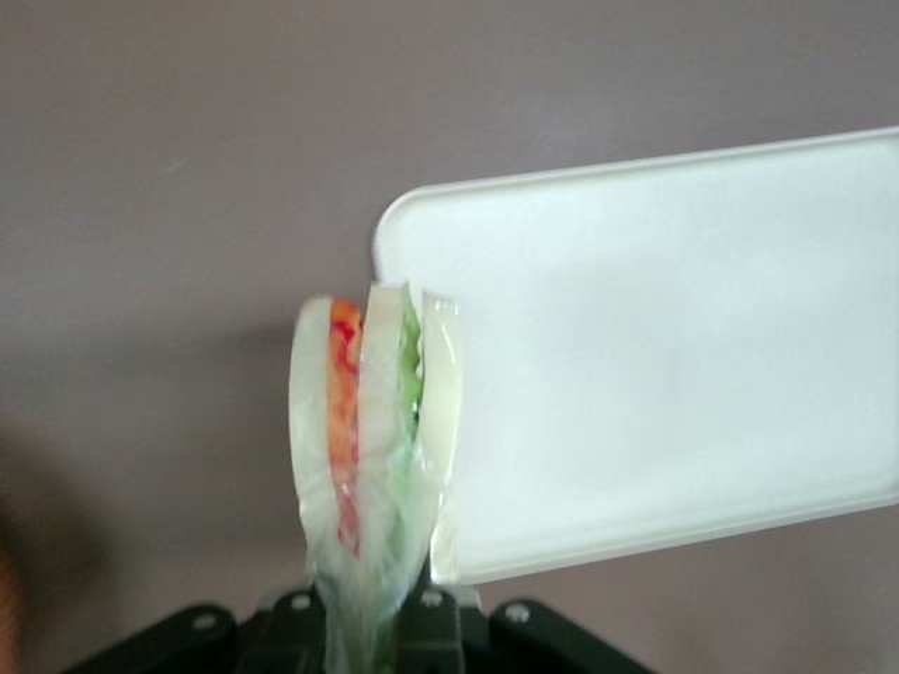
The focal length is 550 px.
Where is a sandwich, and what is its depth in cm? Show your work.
Pixel: (371, 435)
Opposite edges: (294, 478), (445, 478)
Apparent size = 445 - 294 = 151 px
Actual size ≈ 4.1 cm
Depth = focal length · actual size / apparent size = 550 · 4.1 / 151 = 14.9 cm
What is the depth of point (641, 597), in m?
0.418
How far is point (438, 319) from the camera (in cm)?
18.8
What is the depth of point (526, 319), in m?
0.370
